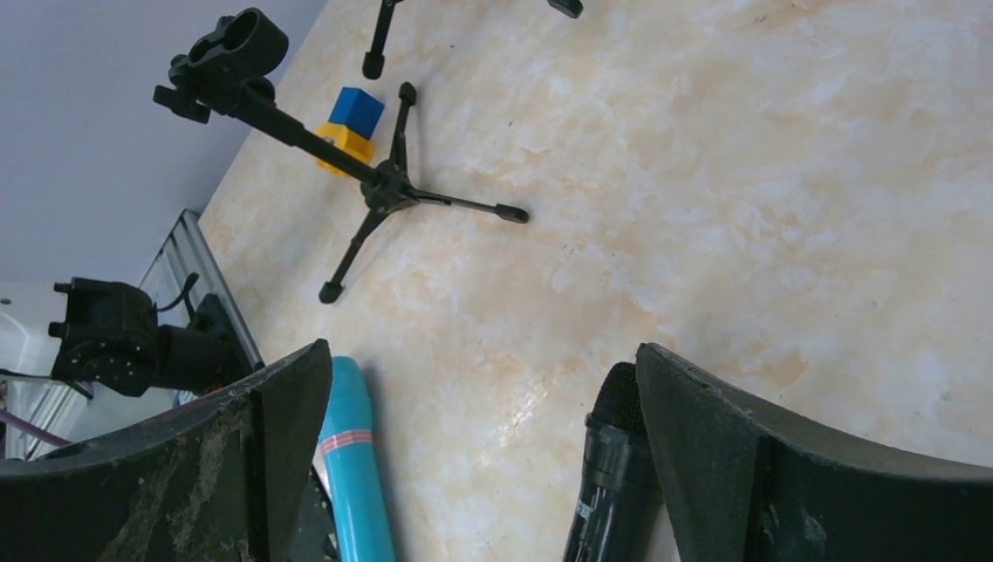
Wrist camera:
### In the approach direction, what's the distance between the fingertips and the light blue microphone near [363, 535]?
6 millimetres.

### In 3D, how far are the fingertips from the small tripod stand near [218, 81]?
241 millimetres.

### Is the light blue microphone to the gripper's left or to its right?
Left.

